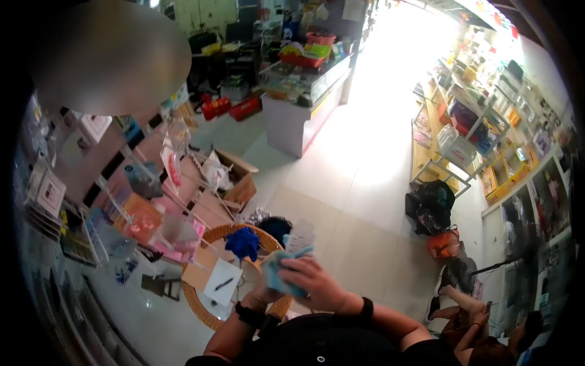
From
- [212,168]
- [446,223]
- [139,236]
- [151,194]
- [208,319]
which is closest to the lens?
[139,236]

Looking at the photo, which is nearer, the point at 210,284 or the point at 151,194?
the point at 151,194

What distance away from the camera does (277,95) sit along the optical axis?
129.0cm

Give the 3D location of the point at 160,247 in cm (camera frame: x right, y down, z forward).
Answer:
(-56.2, 21.0, 59.4)

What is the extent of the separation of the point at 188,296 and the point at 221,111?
6.868 ft

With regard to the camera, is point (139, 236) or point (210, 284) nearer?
point (139, 236)

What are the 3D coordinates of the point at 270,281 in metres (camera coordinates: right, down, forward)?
(-0.058, 0.176, 0.356)

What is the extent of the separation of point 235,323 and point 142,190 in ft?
1.412

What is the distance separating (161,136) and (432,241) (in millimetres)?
1907

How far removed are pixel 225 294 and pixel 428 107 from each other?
103.74 inches

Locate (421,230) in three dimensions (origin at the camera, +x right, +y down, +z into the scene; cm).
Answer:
(111.7, 31.0, 141.3)

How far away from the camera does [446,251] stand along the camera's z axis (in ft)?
3.803

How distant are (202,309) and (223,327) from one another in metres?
0.538

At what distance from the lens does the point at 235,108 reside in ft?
6.810

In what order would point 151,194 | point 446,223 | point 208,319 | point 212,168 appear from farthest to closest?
point 446,223 > point 208,319 > point 212,168 > point 151,194

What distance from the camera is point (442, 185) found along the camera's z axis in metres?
1.466

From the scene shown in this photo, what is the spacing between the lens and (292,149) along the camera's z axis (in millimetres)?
1664

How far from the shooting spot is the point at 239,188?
1116 mm

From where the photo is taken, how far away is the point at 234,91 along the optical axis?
208.9 centimetres

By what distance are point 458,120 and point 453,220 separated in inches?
137.06

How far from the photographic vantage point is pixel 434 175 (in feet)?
5.202

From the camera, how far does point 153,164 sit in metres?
0.365

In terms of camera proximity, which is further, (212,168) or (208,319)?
(208,319)
